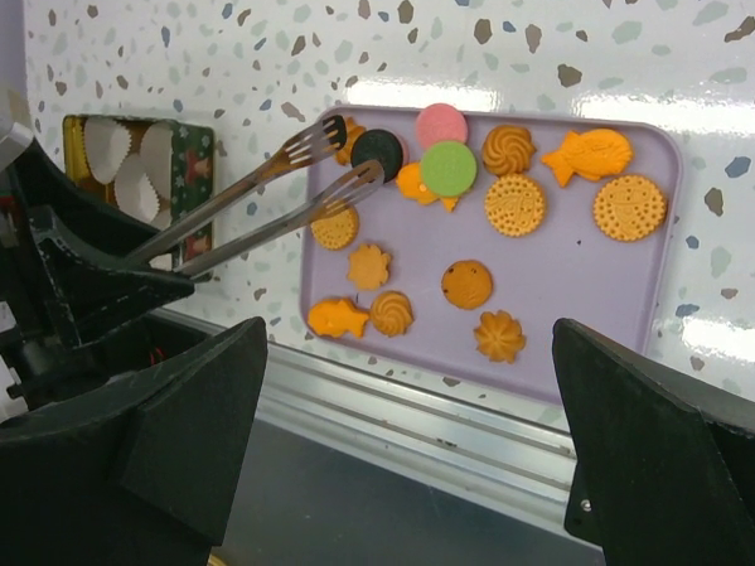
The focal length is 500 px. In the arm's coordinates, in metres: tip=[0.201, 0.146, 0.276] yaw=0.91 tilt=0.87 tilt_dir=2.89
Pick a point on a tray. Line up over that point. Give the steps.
Tray: pixel (564, 270)
Going straight down, the gripper lands at: (555, 264)
Gap right in the image ~ 0.006 m
Gap up in the image ~ -0.005 m
Image right, in the arm's axes = (cos(yaw), sin(yaw)) = (cos(0.91), sin(0.91)) = (0.614, 0.790)
Image up, in the arm's axes = (-sin(yaw), cos(yaw)) = (-0.790, 0.614)
Move = gap right * image right + gap up * image up = 0.006 * (0.614, 0.790) + (-0.005) * (-0.790, 0.614) = (0.008, 0.002) m
Target = tip + move = (0.201, 0.146) + (0.008, 0.002) = (0.209, 0.148) m
Length of the move = sqrt(0.008**2 + 0.002**2) = 0.008 m
Lined up before moving (within 0.02 m)? 0.008 < 0.02, so yes
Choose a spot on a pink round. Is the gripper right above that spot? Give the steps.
Pink round: pixel (438, 124)
Going straight down, the gripper lands at: (555, 264)
Gap right in the image ~ -0.090 m
Gap up in the image ~ 0.110 m
Image right, in the arm's axes = (cos(yaw), sin(yaw)) = (cos(0.91), sin(0.91)) = (0.614, 0.790)
Image up, in the arm's axes = (-sin(yaw), cos(yaw)) = (-0.790, 0.614)
Move = gap right * image right + gap up * image up = -0.090 * (0.614, 0.790) + 0.110 * (-0.790, 0.614) = (-0.142, -0.004) m
Target = tip + move = (0.201, 0.146) + (-0.142, -0.004) = (0.059, 0.142) m
Length of the move = sqrt((-0.142)**2 + (-0.004)**2) = 0.142 m
Lined up (within 0.02 m)? 0.142 >= 0.02, so no
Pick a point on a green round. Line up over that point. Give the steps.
Green round: pixel (449, 168)
Going straight down, the gripper lands at: (555, 264)
Gap right in the image ~ -0.079 m
Gap up in the image ~ 0.074 m
Image right, in the arm's axes = (cos(yaw), sin(yaw)) = (cos(0.91), sin(0.91)) = (0.614, 0.790)
Image up, in the arm's axes = (-sin(yaw), cos(yaw)) = (-0.790, 0.614)
Move = gap right * image right + gap up * image up = -0.079 * (0.614, 0.790) + 0.074 * (-0.790, 0.614) = (-0.107, -0.017) m
Target = tip + move = (0.201, 0.146) + (-0.107, -0.017) = (0.094, 0.129) m
Length of the move = sqrt((-0.107)**2 + (-0.017)**2) = 0.108 m
Lined up before moving (within 0.02 m)? 0.108 >= 0.02, so no
